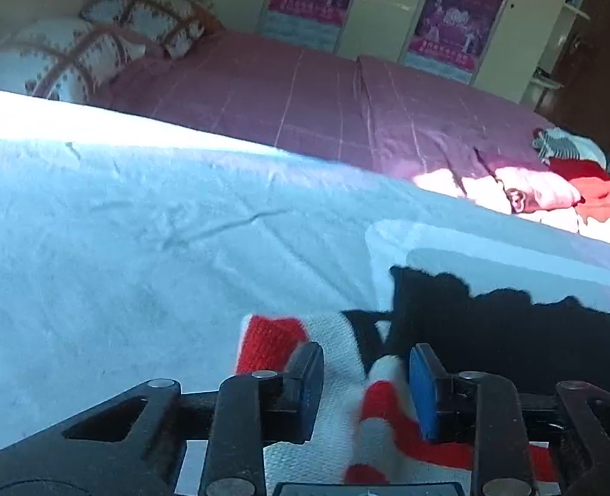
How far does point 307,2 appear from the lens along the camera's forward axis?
2188 mm

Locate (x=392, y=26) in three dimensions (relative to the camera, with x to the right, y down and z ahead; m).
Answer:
(0.430, -1.158, 2.243)

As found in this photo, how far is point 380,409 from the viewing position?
155 mm

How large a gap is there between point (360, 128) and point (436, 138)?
0.663ft

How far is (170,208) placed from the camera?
254 millimetres

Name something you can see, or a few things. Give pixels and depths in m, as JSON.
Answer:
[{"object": "small knit garment", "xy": [588, 347], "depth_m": 0.234}, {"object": "pale blue patterned sheet", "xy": [117, 247], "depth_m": 0.221}, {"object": "pink cover", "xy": [305, 96], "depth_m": 1.340}]

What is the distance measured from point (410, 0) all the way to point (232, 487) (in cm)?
252.5

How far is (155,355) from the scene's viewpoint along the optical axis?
180mm

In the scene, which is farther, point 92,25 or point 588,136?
point 588,136

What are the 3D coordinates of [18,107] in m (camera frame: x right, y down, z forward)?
(-0.227, -0.106, 0.306)

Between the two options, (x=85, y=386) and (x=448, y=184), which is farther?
(x=448, y=184)

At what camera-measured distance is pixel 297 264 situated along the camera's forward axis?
0.802 ft

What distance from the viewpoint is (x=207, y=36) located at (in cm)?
156.9

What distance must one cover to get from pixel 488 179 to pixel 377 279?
0.907 metres

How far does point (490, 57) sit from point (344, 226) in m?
2.482

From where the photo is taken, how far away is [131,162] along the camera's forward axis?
280 mm

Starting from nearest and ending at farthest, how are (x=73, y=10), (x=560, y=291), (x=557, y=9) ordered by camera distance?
(x=560, y=291), (x=73, y=10), (x=557, y=9)

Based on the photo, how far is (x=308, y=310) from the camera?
0.725 feet
